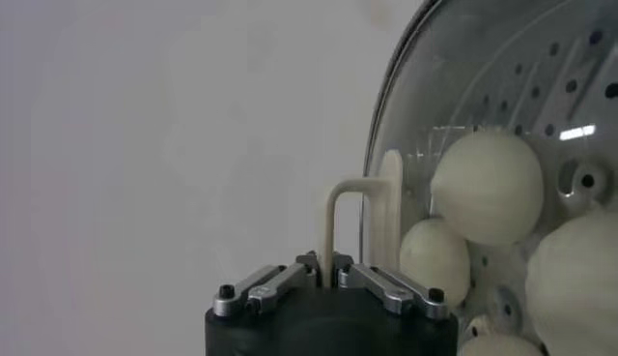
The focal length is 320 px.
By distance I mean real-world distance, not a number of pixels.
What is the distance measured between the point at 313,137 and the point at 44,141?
0.39 metres

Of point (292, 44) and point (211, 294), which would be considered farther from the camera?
point (292, 44)

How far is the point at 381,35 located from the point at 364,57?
4.9 centimetres

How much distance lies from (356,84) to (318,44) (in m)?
0.09

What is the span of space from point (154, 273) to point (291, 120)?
29.9 centimetres

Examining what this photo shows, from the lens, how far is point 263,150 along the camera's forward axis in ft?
1.57

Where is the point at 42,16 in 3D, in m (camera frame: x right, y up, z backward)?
(-0.404, 0.243, -0.474)

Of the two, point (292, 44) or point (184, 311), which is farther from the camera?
point (292, 44)

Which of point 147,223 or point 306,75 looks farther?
point 306,75

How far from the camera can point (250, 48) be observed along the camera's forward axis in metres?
0.49

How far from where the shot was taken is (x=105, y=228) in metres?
0.45

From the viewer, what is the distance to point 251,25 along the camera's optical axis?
19.55 inches

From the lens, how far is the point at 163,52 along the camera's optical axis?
0.48 m

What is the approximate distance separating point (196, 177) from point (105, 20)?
11.02 inches

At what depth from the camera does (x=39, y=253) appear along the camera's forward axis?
0.45m

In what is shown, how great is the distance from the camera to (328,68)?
500 mm

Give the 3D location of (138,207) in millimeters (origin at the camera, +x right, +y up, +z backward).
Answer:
(-250, -41, -459)

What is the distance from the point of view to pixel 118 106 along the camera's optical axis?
468 mm

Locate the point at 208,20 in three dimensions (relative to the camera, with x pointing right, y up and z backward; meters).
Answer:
(-0.160, 0.246, -0.492)

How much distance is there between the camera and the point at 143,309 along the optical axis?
1.476ft

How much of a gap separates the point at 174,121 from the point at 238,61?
0.13 m
